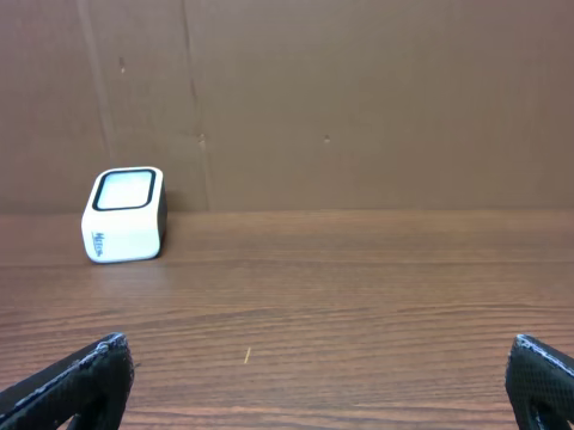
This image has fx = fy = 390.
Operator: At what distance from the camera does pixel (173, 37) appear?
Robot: 55.7 centimetres or so.
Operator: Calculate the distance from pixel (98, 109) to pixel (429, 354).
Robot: Best guess: 56.8 centimetres.
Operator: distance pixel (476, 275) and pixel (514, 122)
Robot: Close to 27.9 centimetres.
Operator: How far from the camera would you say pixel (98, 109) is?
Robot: Maybe 60.6 centimetres.
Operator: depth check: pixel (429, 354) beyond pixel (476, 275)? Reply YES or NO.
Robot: NO
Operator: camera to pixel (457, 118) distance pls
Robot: It's 57.9 centimetres away.
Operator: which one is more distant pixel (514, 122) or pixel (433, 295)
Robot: Pixel (514, 122) is further.
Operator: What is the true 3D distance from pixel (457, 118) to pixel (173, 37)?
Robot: Best guess: 43.5 centimetres.
